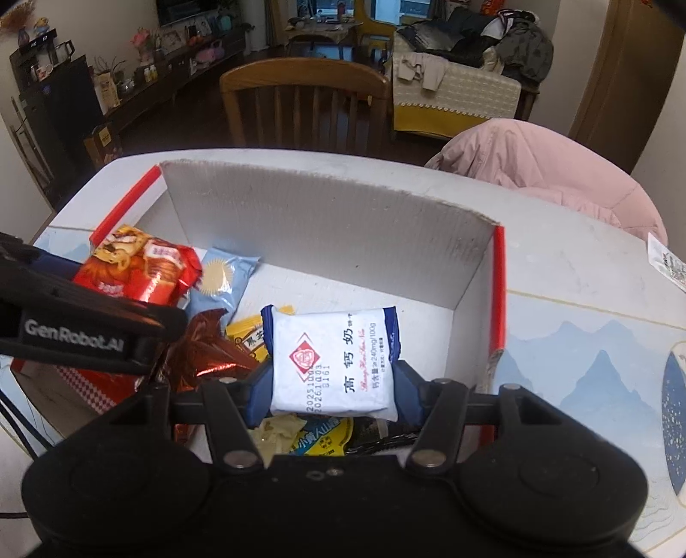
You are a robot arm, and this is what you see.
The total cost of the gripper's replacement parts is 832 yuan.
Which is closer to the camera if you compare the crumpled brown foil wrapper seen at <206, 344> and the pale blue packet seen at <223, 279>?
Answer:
the crumpled brown foil wrapper
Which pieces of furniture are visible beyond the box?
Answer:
Chairs, a cabinet and a covered table
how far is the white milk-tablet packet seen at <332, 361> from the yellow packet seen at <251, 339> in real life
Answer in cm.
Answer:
about 10.9 cm
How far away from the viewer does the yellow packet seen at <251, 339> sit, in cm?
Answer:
about 23.2 cm
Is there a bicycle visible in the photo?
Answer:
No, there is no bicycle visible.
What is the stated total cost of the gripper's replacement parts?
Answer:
832 yuan
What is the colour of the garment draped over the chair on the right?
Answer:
Pale pink
